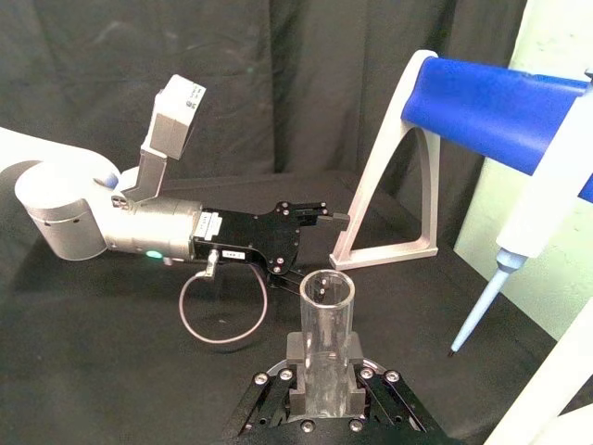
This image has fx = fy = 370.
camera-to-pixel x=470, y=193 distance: 0.888 m
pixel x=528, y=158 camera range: 0.274 m
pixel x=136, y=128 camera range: 0.705 m
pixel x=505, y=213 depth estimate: 0.818 m
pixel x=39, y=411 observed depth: 0.307 m
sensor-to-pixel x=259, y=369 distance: 0.353 m
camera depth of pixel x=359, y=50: 0.715 m
